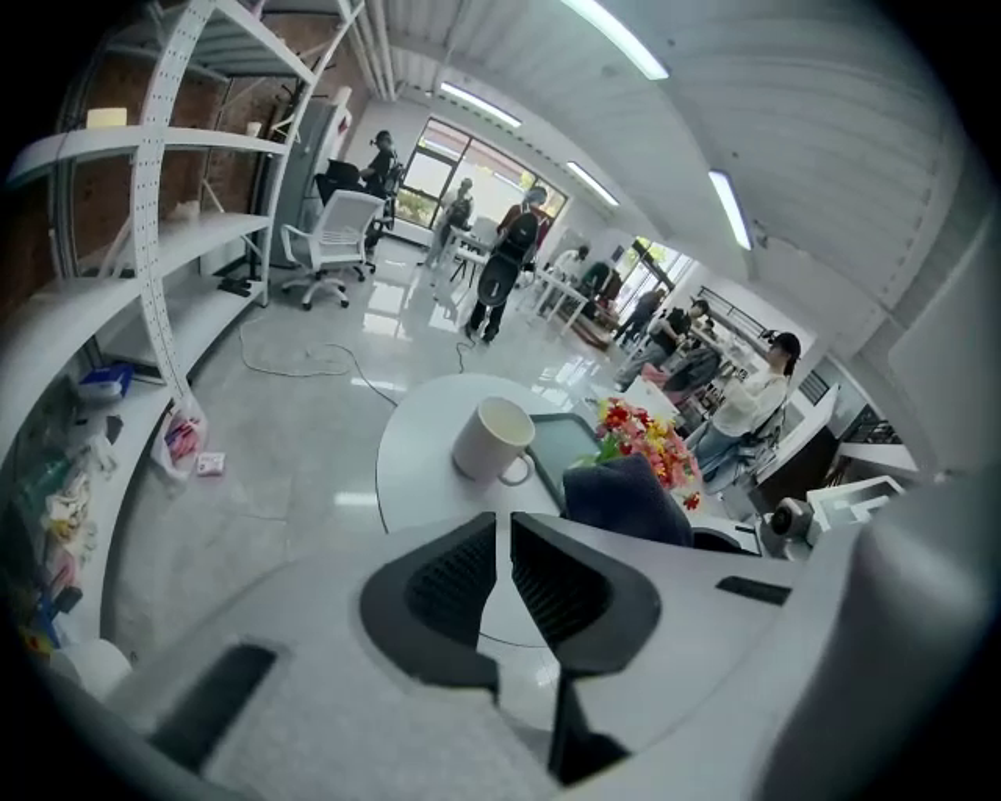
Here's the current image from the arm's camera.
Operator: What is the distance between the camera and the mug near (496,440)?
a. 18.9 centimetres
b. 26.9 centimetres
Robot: b
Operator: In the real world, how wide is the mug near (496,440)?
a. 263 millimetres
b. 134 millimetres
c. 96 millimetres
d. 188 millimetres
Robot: c
